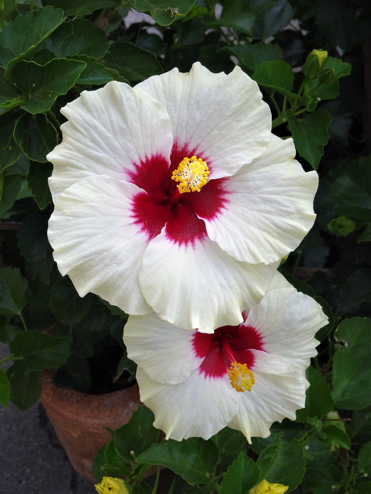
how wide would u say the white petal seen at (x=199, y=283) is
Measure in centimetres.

7.1 centimetres.

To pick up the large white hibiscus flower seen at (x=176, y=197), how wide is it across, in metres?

0.149 metres.

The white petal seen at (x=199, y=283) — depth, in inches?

15.4 inches.

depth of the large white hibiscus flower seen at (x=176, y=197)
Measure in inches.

16.9 inches.

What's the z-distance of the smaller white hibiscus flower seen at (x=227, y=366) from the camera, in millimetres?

457 millimetres.

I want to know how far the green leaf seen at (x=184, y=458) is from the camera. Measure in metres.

0.477 metres.

